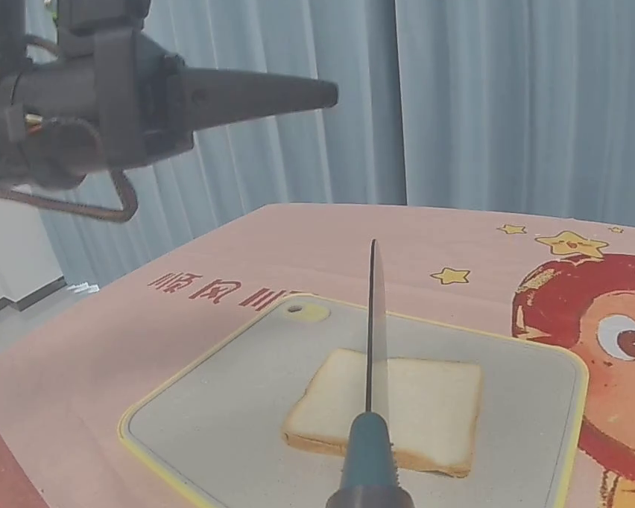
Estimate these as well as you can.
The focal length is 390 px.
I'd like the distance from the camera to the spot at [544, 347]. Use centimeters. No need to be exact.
I'd estimate 23 cm.

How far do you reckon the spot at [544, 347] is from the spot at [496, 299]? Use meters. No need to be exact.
~0.08 m

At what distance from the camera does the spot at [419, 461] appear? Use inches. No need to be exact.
6 in.

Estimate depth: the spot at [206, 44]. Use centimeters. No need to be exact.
Roughly 136 cm from the viewpoint.

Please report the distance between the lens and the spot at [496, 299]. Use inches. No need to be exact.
Somewhere near 12 in.

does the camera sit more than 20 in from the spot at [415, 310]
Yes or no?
no

